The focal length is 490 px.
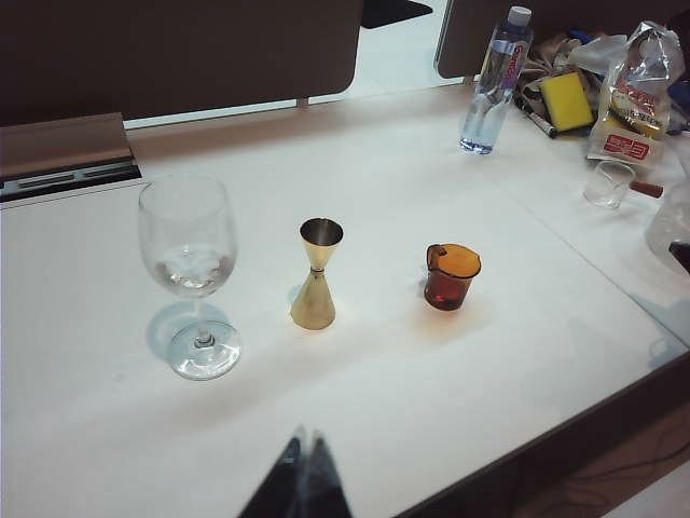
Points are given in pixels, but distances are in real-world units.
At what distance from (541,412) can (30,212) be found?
2.186ft

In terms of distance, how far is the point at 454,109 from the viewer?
0.995 m

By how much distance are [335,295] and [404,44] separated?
86.5 cm

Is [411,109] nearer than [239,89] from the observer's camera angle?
No

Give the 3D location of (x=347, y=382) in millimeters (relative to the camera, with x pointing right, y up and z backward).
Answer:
(-7, -127, -508)

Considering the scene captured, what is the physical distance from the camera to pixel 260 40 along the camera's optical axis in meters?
0.789

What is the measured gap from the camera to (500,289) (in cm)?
63.3

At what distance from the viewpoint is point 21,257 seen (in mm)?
582

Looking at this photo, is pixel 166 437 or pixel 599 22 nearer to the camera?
pixel 166 437

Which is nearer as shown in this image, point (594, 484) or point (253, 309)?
point (253, 309)

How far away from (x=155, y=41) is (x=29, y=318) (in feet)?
1.416

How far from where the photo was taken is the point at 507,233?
721 mm

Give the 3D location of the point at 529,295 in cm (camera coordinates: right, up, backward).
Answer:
(22.7, -4.5, -63.3)

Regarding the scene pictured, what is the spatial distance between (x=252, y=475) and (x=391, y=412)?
144mm

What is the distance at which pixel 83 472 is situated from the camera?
16.40 inches

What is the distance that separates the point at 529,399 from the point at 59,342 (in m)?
0.492

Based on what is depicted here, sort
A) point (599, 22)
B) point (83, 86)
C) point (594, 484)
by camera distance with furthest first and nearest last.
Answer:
point (594, 484) → point (599, 22) → point (83, 86)

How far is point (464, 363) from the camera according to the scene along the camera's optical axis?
54.3 centimetres

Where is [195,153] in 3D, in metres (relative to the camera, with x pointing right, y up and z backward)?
(-0.252, 0.169, -0.779)

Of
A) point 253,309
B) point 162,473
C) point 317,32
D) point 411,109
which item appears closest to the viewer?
point 162,473

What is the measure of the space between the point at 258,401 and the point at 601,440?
1084 mm

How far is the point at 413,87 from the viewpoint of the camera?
104.6 cm

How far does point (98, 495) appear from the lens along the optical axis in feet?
1.327
